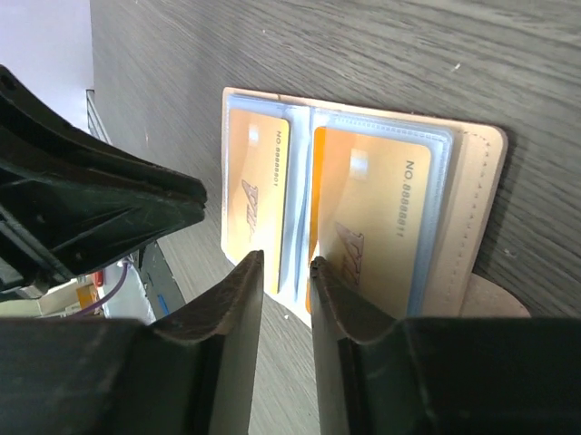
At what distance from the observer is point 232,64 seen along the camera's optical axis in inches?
7.94

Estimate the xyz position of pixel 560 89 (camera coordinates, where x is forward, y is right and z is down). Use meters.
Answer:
(0.080, 0.061, -0.029)

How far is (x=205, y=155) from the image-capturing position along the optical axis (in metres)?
0.25

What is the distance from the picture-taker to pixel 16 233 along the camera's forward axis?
0.562 ft

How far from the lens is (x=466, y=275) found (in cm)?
10.4

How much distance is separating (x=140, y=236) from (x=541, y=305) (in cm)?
19.2

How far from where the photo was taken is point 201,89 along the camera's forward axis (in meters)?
0.24

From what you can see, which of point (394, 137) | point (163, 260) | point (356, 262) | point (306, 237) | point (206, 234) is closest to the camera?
point (394, 137)

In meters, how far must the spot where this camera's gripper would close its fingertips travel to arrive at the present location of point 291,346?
0.07

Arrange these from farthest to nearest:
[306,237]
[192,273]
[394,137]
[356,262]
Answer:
[192,273]
[306,237]
[356,262]
[394,137]

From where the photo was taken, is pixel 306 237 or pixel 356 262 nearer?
pixel 356 262

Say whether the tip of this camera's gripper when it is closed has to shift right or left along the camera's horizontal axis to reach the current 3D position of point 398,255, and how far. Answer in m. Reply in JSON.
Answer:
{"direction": "right", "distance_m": 0.038}

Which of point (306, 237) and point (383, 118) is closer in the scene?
point (383, 118)

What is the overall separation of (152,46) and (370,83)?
26.5cm

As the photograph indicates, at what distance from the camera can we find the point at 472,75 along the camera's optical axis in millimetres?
96

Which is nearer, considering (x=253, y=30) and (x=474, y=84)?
(x=474, y=84)

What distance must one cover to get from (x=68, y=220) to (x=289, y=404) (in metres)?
0.16

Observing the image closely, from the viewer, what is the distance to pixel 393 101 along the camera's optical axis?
0.12m

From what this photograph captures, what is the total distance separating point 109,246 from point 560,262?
0.21 m

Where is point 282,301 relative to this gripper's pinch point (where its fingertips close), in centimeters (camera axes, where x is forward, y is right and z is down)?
(3.0, -0.2, 2.4)

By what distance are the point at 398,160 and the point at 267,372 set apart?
16.4 centimetres

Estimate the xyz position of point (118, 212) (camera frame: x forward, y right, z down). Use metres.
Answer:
(0.192, -0.094, -0.003)

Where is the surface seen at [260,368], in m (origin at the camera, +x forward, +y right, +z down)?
(0.225, -0.020, 0.096)

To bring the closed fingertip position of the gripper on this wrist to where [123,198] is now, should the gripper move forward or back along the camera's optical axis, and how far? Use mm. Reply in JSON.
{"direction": "forward", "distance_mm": 39}

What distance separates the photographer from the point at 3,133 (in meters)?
0.16

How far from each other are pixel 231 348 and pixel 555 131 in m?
0.09

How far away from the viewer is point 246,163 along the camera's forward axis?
18.4 cm
